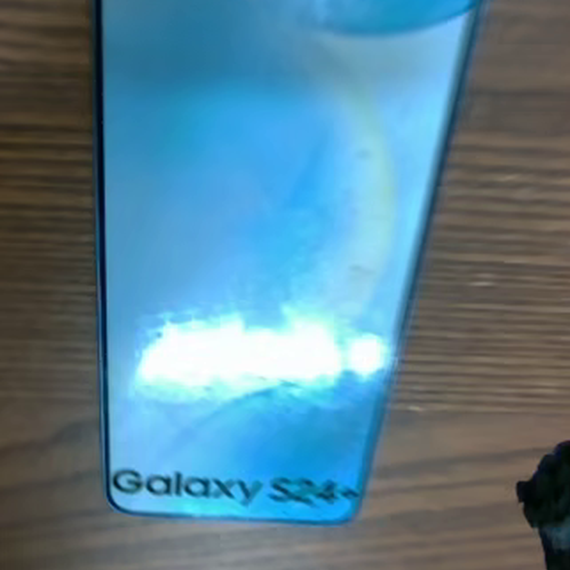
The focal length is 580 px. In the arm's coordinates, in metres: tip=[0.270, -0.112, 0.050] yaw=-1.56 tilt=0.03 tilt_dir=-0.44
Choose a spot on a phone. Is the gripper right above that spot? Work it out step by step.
Phone: at (281, 63)
Spot straight below the gripper: (215, 335)
Offset right in the picture: about 0.014 m
Offset up in the picture: about 0.063 m
Picture right, in the arm's axes = (cos(yaw), sin(yaw)) = (cos(-1.56), sin(-1.56)) = (0.011, -1.000)
Picture up, in the arm's axes = (-sin(yaw), cos(yaw)) = (1.000, 0.011)
Move = offset right * picture right + offset up * picture up = 0.014 * (0.011, -1.000) + 0.063 * (1.000, 0.011) = (0.063, -0.013) m
Goal = tip + move = (0.270, -0.112) + (0.063, -0.013) = (0.333, -0.125) m
Length of the move = sqrt(0.063^2 + (-0.013)^2) = 0.064 m
Lined up (within 0.02 m)? 0.064 >= 0.02, so no
